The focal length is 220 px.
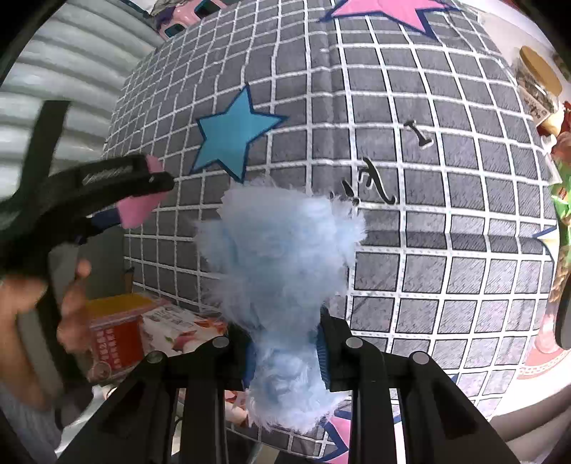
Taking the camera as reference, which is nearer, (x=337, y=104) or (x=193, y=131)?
(x=337, y=104)

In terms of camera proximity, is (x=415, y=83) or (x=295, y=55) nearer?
(x=415, y=83)

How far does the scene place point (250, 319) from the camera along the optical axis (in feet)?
0.309

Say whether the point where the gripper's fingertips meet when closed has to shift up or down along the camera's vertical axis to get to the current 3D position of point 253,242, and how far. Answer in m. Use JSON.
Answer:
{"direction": "up", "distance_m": 0.037}

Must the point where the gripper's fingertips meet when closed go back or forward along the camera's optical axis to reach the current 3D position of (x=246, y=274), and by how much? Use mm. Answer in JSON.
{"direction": "back", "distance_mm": 32}

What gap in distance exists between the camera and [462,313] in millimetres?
144

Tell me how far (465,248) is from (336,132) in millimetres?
156

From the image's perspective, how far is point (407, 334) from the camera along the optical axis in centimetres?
16.4

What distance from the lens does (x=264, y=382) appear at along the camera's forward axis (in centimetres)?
9.2

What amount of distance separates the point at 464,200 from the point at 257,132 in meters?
0.214

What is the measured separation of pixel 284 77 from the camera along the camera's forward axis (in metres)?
0.198

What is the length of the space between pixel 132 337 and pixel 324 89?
34.4 cm

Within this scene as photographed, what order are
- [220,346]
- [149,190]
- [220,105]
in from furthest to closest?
[220,105] → [149,190] → [220,346]

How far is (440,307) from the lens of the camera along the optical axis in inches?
6.01

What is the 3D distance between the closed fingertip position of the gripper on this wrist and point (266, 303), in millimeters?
37

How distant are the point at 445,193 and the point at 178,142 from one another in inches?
12.54

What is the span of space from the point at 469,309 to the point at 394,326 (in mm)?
75

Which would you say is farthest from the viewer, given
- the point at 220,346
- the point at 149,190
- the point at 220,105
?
the point at 220,105

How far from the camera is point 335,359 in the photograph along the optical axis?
71mm

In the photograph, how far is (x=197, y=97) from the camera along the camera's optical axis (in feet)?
0.802

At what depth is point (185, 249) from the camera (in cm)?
24.7

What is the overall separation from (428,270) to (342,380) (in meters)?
0.138

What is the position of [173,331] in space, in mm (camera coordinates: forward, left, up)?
(185, 113, -86)

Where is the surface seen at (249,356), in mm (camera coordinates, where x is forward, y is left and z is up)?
(78, 15, -44)

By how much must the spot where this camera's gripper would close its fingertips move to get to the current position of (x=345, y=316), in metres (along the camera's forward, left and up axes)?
(0.054, -0.050, -0.027)

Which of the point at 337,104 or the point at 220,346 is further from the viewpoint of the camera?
the point at 337,104

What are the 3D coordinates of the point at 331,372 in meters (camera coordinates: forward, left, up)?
(0.066, -0.015, -0.045)
